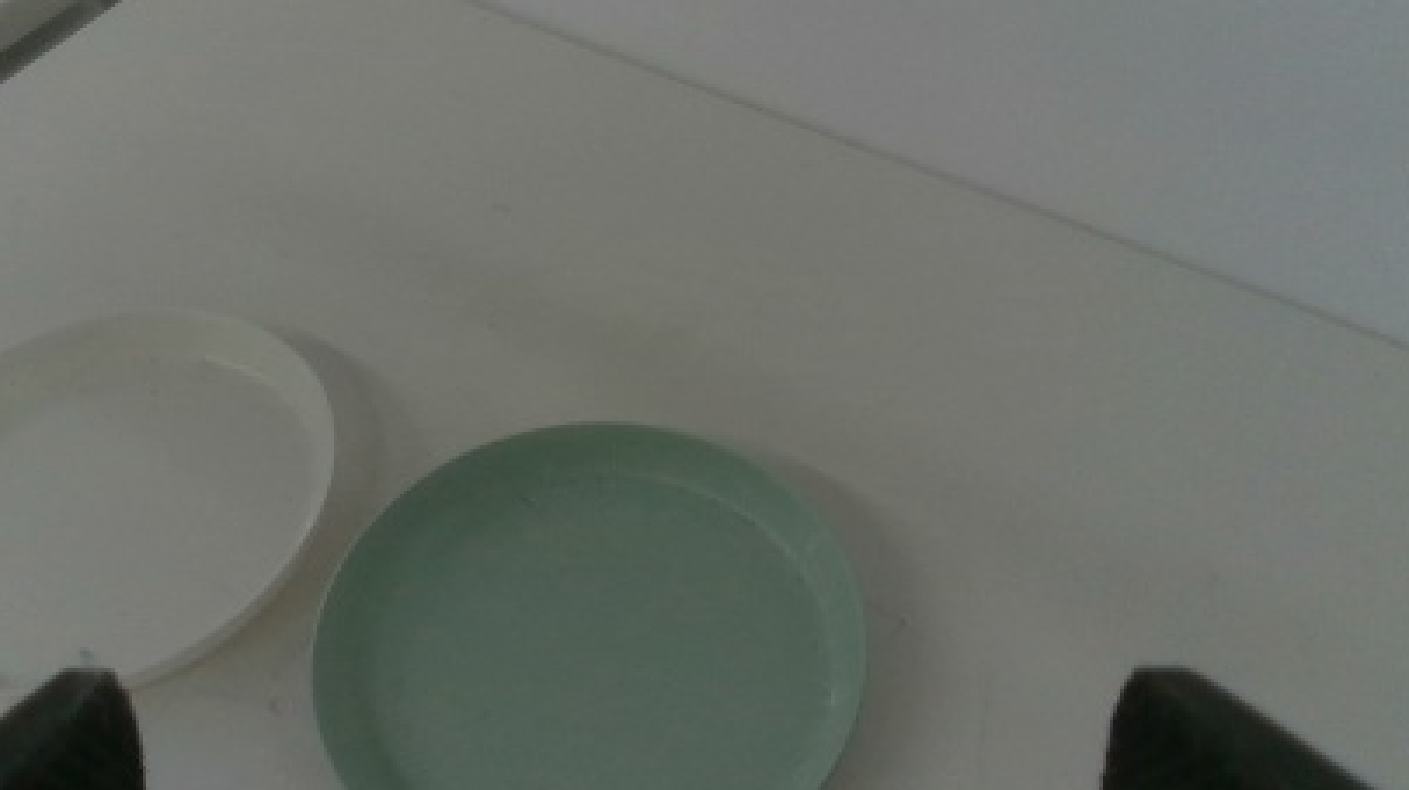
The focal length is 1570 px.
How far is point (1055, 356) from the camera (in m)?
0.622
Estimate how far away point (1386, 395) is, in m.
0.591
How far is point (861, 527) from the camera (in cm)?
57.5
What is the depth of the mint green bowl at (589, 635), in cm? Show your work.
Real size ≈ 18.5 cm
Edge pixels: (314, 666), (864, 666)
Size in the image = 864 - 314 = 550 px
Distance from the camera = focal length · real size / size in the image = 1570 · 18.5 / 550 = 52.8 cm
